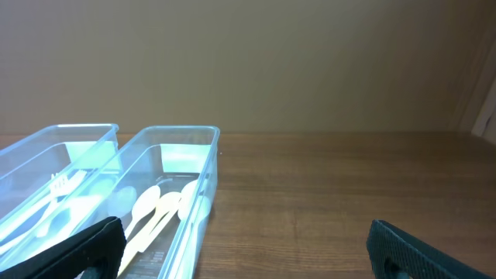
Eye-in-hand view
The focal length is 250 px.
[INFO] the white spoon @ x=145, y=204 lateral side: left
[INFO] the white spoon @ x=145, y=204 distance from lens (cm): 39
